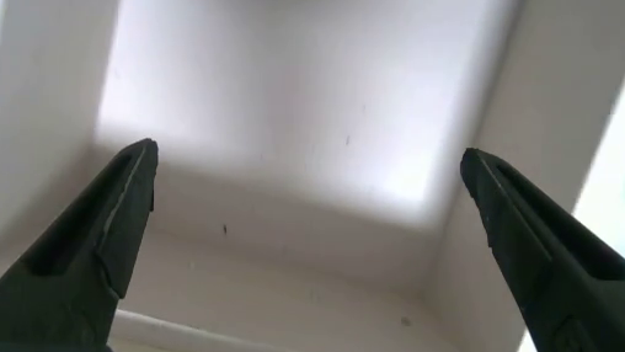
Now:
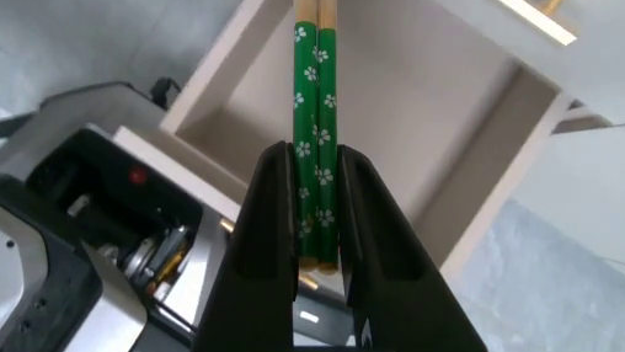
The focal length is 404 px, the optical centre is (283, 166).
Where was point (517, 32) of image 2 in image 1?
out of view
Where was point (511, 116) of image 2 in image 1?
[555, 6]
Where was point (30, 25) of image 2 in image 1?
out of view
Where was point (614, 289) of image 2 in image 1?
out of view
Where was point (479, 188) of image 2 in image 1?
[538, 166]
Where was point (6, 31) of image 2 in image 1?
out of view
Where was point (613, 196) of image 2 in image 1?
out of view
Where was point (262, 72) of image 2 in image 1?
[116, 70]
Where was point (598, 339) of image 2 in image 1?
out of view
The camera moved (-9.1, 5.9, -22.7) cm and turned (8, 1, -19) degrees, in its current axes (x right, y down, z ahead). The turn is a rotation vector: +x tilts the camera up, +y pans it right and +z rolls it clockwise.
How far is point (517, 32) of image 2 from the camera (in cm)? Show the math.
In image 1: out of view, so can't triangulate
Depth ≈ 38.0 cm
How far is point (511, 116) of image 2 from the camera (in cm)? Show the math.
In image 1: (555, 6)
Lens distortion: small
Corrected for the turn = (555, 6) rotated by (-8, -1, 19) degrees = (564, 159)
Shift in x = 564 - 511 = 53 px
Pixels from centre = 564 - 283 = 281 px
Depth = (focal length * move right - pixels from centre * move ahead) / shift = (404 * (-9.1) - 281 * (-22.7)) / 53 = (-3676.4 - (-6378.7)) / 53 = 2702.3 / 53 = 51.0 cm
